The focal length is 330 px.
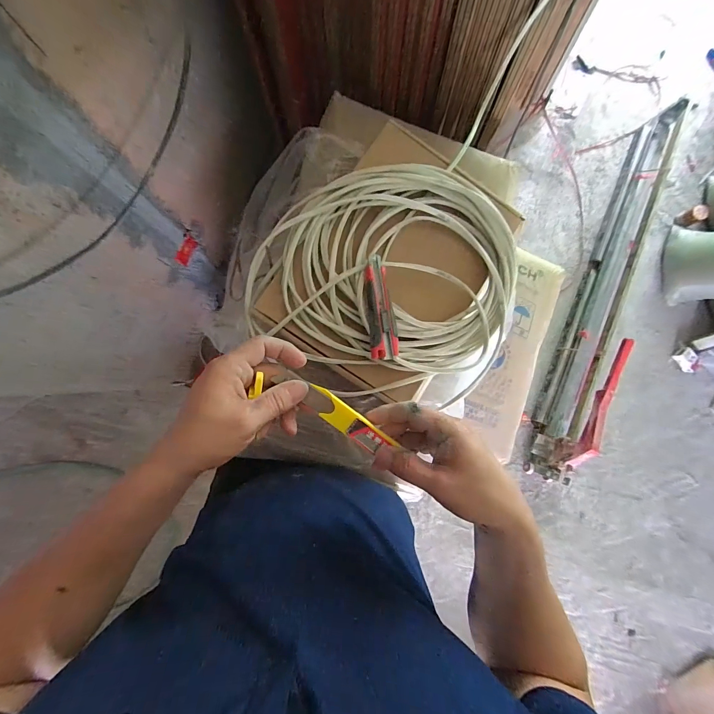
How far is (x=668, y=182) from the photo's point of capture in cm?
154.3

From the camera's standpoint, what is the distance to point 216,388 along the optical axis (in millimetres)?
267

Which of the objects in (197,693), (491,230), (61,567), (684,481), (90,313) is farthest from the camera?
(684,481)

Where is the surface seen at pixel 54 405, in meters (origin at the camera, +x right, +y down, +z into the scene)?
(-1.105, 0.178, 1.219)

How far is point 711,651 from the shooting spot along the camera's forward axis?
55.96 inches

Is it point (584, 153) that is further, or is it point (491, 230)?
point (584, 153)

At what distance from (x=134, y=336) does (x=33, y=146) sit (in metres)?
0.438

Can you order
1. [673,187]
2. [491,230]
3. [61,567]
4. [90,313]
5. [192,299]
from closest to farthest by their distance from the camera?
[61,567] < [491,230] < [90,313] < [192,299] < [673,187]

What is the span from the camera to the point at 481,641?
0.344 metres

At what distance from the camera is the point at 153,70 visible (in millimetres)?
612

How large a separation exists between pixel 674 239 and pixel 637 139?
51.4 centimetres

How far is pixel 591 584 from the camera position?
144.8cm

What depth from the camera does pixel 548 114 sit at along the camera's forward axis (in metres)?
1.560

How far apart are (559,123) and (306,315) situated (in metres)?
1.831

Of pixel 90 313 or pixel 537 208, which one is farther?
pixel 537 208

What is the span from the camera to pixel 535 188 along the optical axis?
61.06 inches

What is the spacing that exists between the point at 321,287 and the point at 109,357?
23.61 inches

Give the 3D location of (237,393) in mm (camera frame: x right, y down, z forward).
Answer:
(-99, 30, 278)

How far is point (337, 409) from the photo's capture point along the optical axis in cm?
30.9

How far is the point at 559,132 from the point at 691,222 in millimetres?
701

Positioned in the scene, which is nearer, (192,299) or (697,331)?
(192,299)

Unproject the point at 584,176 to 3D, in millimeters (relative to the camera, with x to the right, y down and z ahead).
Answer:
(1056, -838, 1551)

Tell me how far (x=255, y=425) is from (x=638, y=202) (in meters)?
1.946
